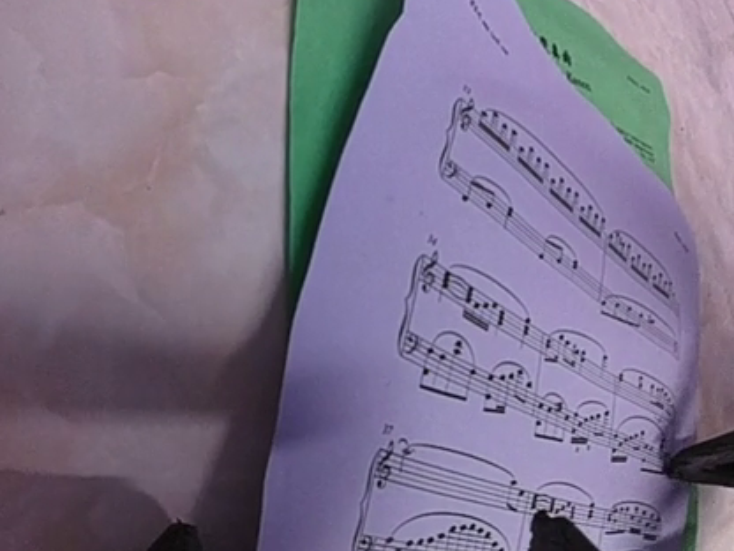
Let me know the depth of the surface at (37, 502). (Unit: inches) Digits only. -> 3.3
Give me the depth of the surface at (210, 147). (Unit: inches) Digits only. -> 4.4
what is distance between the surface at (687, 544) and the thin printed lavender sheet @ (537, 331)
(Unit: inches) Digits only. -> 5.8
From the viewpoint of this shot, is the thin printed lavender sheet @ (537, 331) under 4 inches away? (yes/no) -> no
Find the distance between the green sheet @ (352, 30) and the camera. (Unit: inches) Digits only. -> 5.6
Estimate the camera's range to the surface at (662, 440). (Unit: inches) Digits only. -> 8.7
What depth does the camera see the surface at (426, 175) at, in inches? Digits only. -> 5.9
